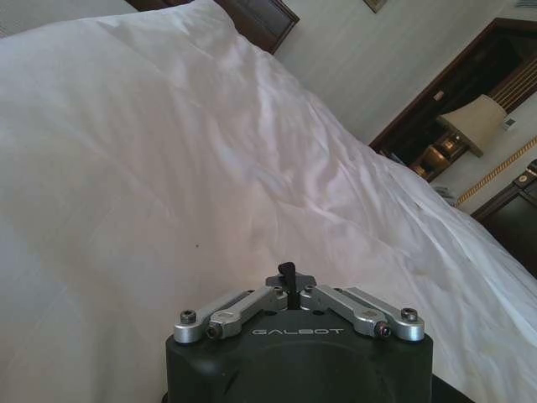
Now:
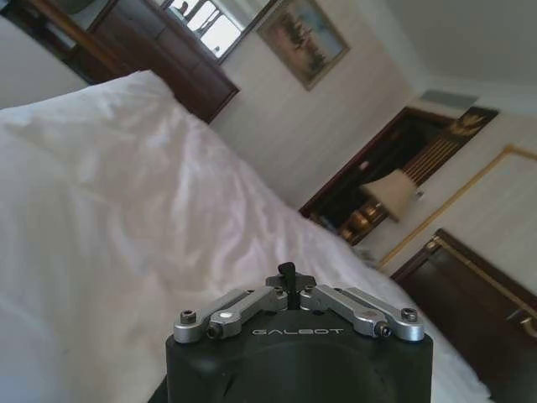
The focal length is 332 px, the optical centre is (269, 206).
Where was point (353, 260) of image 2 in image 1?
[435, 194]
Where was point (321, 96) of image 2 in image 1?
[391, 18]
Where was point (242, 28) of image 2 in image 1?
out of view
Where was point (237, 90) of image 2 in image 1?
[297, 19]
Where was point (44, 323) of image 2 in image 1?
[175, 213]
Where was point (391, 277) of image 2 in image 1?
[472, 215]
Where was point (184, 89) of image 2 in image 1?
[241, 24]
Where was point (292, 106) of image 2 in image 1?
[357, 32]
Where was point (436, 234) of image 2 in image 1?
[530, 167]
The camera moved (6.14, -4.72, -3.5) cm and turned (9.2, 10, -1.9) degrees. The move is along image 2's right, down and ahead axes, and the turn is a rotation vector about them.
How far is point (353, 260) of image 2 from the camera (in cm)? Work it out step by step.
Same point in image 1: (435, 194)
Lens distortion: small
With the camera's turn undone = (435, 194) rotated by (-9.2, -10, 1.9) degrees = (368, 251)
Shift in x = 368 - 353 = 15 px
Pixels from centre = 368 - 269 = 99 px
Depth = (focal length · move right - pixels from centre · move ahead) / shift = (332 · 6.14 - 99 · (-3.5)) / 15 = (2038.48 - (-346.5)) / 15 = 2384.98 / 15 = 159.0 cm
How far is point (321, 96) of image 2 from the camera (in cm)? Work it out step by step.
Same point in image 1: (391, 18)
Lens distortion: small
With the camera's turn undone = (391, 18) rotated by (-9.2, -10, 1.9) degrees = (327, 92)
Shift in x = 327 - 321 = 6 px, too small to triangulate
Depth ≈ 357.3 cm
